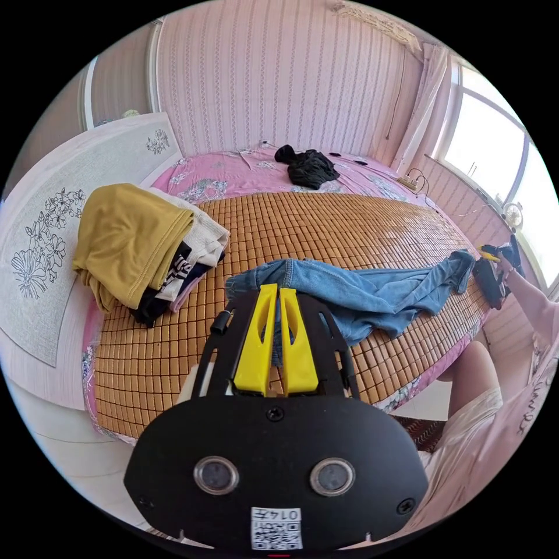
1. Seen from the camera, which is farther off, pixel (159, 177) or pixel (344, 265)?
Pixel (159, 177).
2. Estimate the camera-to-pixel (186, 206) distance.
34.6 centimeters.
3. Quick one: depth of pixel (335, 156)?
121.0 centimeters.
